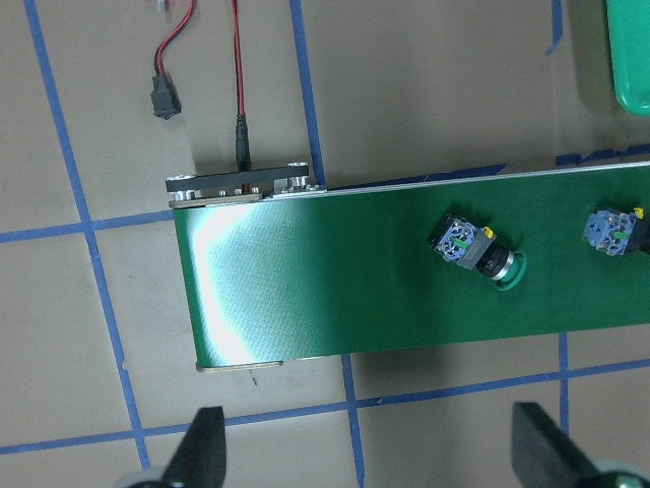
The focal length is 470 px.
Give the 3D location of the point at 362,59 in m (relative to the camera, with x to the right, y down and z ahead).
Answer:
(0.033, -0.177, 0.447)

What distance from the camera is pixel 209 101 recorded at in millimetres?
450

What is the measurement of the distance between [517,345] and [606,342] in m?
0.100

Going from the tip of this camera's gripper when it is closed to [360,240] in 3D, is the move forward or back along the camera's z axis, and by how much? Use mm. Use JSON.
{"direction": "forward", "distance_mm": 251}

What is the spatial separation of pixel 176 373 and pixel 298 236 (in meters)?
0.227

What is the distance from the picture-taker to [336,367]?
51.6cm

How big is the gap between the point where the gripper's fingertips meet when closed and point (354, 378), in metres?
0.370

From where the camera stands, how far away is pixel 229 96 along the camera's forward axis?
44.9cm

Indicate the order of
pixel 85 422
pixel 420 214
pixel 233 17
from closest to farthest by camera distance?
pixel 420 214 → pixel 233 17 → pixel 85 422

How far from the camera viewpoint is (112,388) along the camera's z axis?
0.513m

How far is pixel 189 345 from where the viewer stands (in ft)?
1.655

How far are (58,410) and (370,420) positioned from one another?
0.344 metres

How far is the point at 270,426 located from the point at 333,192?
0.286m

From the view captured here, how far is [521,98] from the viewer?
0.459 metres

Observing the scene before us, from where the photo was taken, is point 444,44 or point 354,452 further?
point 354,452

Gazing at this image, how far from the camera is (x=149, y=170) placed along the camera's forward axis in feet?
1.516

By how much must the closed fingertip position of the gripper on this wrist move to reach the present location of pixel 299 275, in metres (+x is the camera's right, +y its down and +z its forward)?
(-0.038, -0.032, 0.255)

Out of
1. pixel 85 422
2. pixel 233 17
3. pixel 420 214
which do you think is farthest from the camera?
pixel 85 422

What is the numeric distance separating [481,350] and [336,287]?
20.3 centimetres

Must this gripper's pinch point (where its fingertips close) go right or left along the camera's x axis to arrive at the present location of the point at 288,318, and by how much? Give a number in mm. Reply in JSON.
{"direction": "left", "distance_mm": 47}

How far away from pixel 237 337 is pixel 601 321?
33.5cm

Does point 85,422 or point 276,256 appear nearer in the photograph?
point 276,256

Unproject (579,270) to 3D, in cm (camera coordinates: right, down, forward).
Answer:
(22.6, 2.3, 42.3)

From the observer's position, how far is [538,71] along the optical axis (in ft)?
1.491

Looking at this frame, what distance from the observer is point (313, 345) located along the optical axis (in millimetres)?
429

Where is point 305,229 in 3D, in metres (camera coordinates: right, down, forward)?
(-0.020, -0.014, 0.407)

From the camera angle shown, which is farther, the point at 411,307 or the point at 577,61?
the point at 577,61
